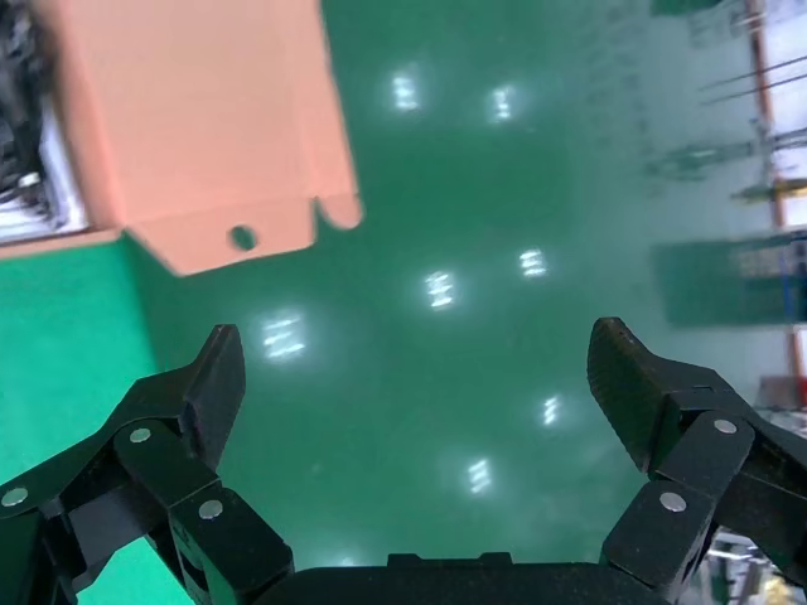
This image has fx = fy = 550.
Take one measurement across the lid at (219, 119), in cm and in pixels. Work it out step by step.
True size ≈ 23.2 cm
Endpoints: (74, 146), (337, 98)
Apparent size = √((337 - 74)² + (146 - 98)²) = 267 px
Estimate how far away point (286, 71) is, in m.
0.483
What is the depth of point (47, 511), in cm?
8.6
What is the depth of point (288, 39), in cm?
48.5
